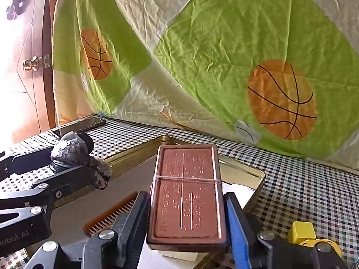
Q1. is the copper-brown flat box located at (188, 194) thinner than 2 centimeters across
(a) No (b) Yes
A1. (a)

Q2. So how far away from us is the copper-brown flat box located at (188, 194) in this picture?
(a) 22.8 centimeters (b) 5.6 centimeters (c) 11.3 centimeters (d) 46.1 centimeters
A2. (c)

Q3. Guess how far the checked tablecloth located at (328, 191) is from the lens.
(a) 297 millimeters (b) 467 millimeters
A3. (a)

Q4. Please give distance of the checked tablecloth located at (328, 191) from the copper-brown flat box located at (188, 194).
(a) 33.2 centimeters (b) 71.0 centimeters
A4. (a)

